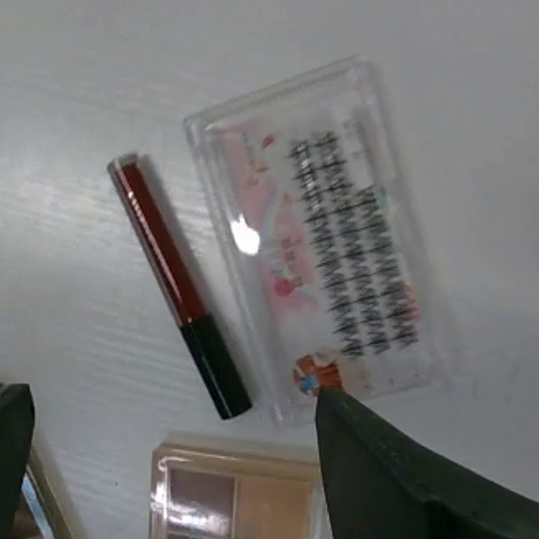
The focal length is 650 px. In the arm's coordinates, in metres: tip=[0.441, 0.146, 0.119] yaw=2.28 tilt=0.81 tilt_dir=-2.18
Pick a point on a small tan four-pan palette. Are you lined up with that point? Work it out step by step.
Small tan four-pan palette: pixel (235, 536)
Going straight down, the gripper lands at: (248, 344)
Gap right in the image ≈ -0.004 m
Gap up in the image ≈ -0.075 m
Image right, in the arm's axes = (cos(yaw), sin(yaw)) = (cos(2.28), sin(2.28)) = (-0.651, 0.759)
Image up, in the arm's axes = (-sin(yaw), cos(yaw)) = (-0.759, -0.651)
Move = gap right · image right + gap up · image up = -0.004 · (-0.651, 0.759) + (-0.075) · (-0.759, -0.651) = (0.060, 0.046) m
New position = tip + move = (0.441, 0.146) + (0.060, 0.046) = (0.501, 0.192) m
Distance to move = √(0.060² + 0.046²) = 0.076 m
Lined up (within 0.02 m)? 0.076 ≥ 0.02, so no
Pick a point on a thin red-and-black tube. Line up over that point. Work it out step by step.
Thin red-and-black tube: pixel (179, 281)
Going straight down, the gripper lands at: (248, 344)
Gap right in the image ≈ -0.024 m
Gap up in the image ≈ 0.024 m
Image right, in the arm's axes = (cos(yaw), sin(yaw)) = (cos(2.28), sin(2.28)) = (-0.651, 0.759)
Image up, in the arm's axes = (-sin(yaw), cos(yaw)) = (-0.759, -0.651)
Move = gap right · image right + gap up · image up = -0.024 · (-0.651, 0.759) + 0.024 · (-0.759, -0.651) = (-0.003, -0.034) m
New position = tip + move = (0.441, 0.146) + (-0.003, -0.034) = (0.438, 0.112) m
Distance to move = √((-0.003)² + (-0.034)²) = 0.034 m
Lined up to begin with (within 0.02 m)? 0.034 ≥ 0.02, so no
